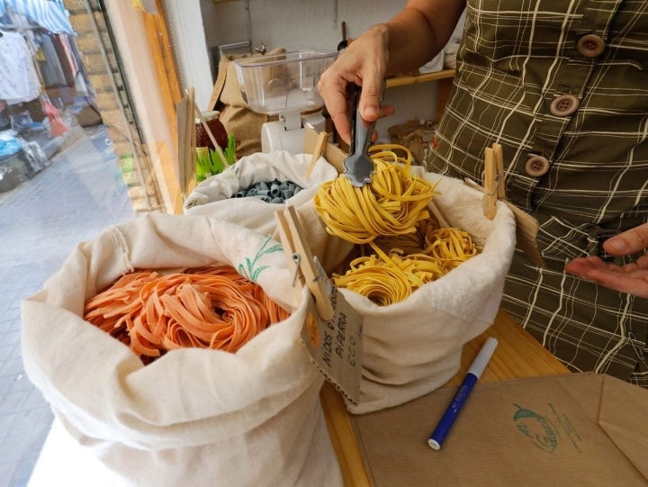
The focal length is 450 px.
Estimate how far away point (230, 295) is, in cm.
42.3
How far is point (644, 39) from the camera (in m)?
0.541
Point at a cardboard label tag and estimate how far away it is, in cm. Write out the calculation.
Pixel: (336, 344)
Edges: (331, 287), (354, 403)
Size in the image = sqrt((354 - 331)^2 + (403 - 287)^2) = 118 px
Real size ≈ 8.8 cm
Distance = focal length * real size / size in the image = 450 * 8.8 / 118 = 33.6 cm
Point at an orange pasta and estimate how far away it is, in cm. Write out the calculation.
Pixel: (183, 311)
Edges: (84, 312), (285, 311)
Size in the image = sqrt((285 - 84)^2 + (312 - 311)^2) = 201 px
Real size ≈ 17.9 cm
Distance = focal length * real size / size in the image = 450 * 17.9 / 201 = 40.1 cm
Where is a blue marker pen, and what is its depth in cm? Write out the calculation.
Pixel: (463, 393)
Edges: (432, 447), (494, 338)
Size in the image = sqrt((494 - 432)^2 + (447 - 338)^2) = 125 px
Real size ≈ 12.5 cm
Distance = focal length * real size / size in the image = 450 * 12.5 / 125 = 45.0 cm
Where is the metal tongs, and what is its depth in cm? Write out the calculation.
Pixel: (359, 147)
Edges: (359, 86), (359, 186)
Size in the image = 186 - 86 = 100 px
Real size ≈ 11.9 cm
Distance = focal length * real size / size in the image = 450 * 11.9 / 100 = 53.5 cm
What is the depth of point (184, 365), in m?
0.302
